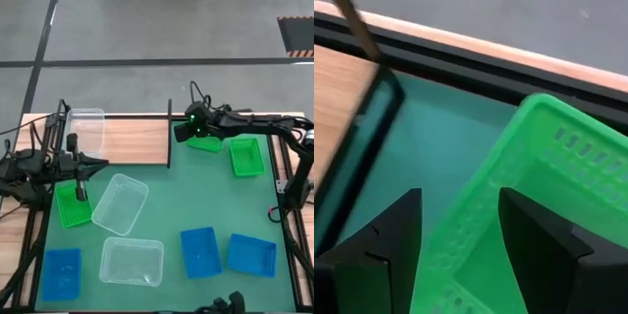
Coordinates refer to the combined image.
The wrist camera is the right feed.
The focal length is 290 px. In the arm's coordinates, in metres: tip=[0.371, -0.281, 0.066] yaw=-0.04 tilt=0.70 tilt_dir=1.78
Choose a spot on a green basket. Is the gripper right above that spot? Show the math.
Green basket: pixel (582, 201)
Where the gripper would land: (477, 213)
Gap right in the picture ≈ 0.057 m
Gap up in the picture ≈ 0.010 m
Picture right, in the arm's axes = (cos(yaw), sin(yaw)) = (cos(-0.04), sin(-0.04)) = (0.999, -0.040)
Picture up, in the arm's axes = (-sin(yaw), cos(yaw)) = (0.040, 0.999)
Move = gap right * picture right + gap up * picture up = 0.057 * (0.999, -0.040) + 0.010 * (0.040, 0.999) = (0.057, 0.008) m
Goal = tip + move = (0.371, -0.281) + (0.057, 0.008) = (0.428, -0.273) m
Distance to move = sqrt(0.057^2 + 0.008^2) = 0.058 m
Lined up (within 0.02 m)? 0.058 >= 0.02, so no
